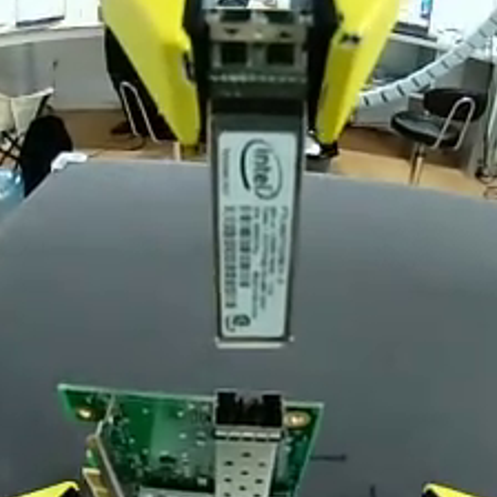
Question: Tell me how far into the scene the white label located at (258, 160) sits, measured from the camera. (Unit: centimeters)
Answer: 7.1

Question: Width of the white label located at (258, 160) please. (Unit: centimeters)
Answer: 1.3

